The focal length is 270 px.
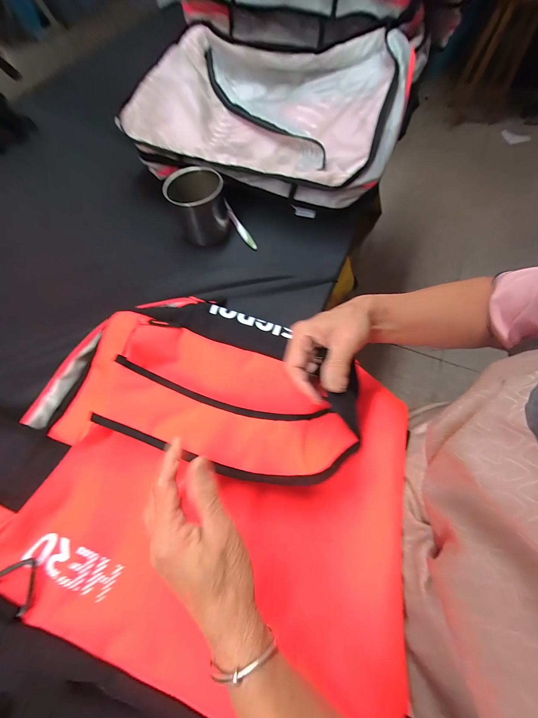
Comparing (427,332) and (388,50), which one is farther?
(388,50)

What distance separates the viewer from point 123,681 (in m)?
0.24

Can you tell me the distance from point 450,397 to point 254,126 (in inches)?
44.29

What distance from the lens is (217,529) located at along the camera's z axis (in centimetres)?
20.2

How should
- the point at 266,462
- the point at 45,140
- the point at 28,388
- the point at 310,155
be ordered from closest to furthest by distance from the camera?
the point at 266,462, the point at 28,388, the point at 310,155, the point at 45,140

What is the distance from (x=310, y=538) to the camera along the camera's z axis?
294 millimetres

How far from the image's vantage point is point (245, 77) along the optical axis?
1.950 ft

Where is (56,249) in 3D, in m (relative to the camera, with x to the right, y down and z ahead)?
(-0.401, -0.205, 0.504)

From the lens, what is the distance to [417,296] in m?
0.34

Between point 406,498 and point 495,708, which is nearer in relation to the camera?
point 495,708

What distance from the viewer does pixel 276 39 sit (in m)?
0.73

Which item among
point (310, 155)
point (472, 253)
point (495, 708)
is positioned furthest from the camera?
point (472, 253)

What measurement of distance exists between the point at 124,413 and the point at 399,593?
35.4cm

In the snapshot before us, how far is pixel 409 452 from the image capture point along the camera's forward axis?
1.140ft

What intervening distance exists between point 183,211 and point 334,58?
44.7 centimetres

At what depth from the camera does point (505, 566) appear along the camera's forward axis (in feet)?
0.54

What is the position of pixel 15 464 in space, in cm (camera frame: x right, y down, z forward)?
(-30.5, 12.6, 32.1)

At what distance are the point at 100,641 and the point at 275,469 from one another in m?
0.22

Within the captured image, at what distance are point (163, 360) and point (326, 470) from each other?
26.5cm

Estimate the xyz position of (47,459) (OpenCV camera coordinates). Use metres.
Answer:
(-0.279, 0.127, 0.336)

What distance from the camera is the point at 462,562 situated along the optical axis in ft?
0.59

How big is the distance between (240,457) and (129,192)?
68.3 cm
